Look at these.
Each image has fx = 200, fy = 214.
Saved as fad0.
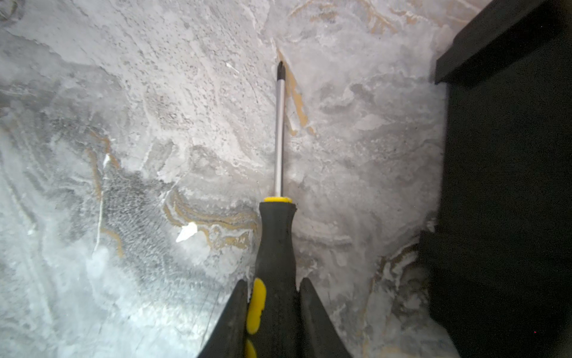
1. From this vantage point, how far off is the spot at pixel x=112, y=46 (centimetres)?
12.6 cm.
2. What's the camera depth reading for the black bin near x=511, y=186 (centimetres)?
7.5 cm.
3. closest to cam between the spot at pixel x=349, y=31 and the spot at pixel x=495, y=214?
The spot at pixel x=495, y=214.
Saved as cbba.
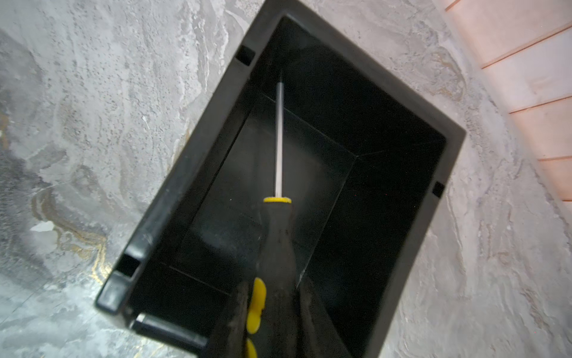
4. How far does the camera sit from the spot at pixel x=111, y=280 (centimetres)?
7.8 cm.
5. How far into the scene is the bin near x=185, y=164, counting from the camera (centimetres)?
8.5 cm.
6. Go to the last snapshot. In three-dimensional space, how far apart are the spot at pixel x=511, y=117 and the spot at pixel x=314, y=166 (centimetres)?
23.7 cm.
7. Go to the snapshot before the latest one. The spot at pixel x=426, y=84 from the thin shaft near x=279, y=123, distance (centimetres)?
8.9 cm.
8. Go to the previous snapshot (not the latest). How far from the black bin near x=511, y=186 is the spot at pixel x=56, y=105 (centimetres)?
23.1 cm.
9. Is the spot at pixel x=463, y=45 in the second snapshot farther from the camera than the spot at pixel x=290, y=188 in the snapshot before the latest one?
Yes.
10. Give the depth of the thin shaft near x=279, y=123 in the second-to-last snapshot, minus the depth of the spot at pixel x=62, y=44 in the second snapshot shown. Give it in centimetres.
-2.6 cm.
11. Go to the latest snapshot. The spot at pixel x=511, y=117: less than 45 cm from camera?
Yes.
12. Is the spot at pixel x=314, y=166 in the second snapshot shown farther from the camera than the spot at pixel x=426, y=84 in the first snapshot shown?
Yes.
